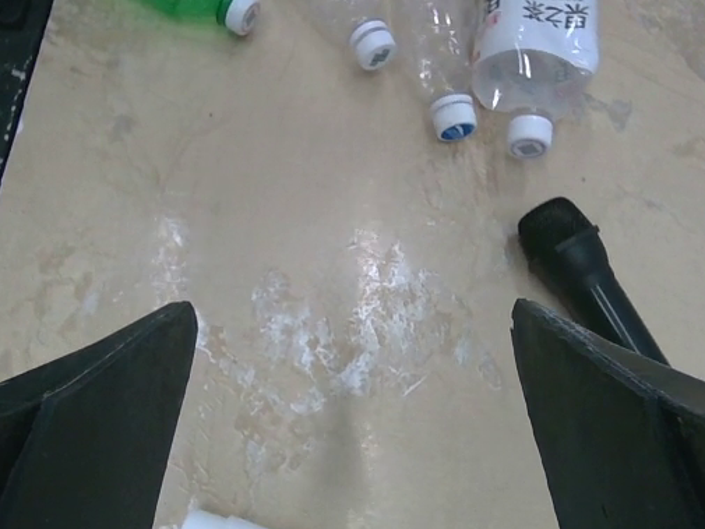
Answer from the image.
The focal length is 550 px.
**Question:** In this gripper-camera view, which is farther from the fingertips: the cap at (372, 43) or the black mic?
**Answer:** the cap

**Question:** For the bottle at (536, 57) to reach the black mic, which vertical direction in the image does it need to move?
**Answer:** down

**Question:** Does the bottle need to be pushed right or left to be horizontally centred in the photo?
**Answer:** left

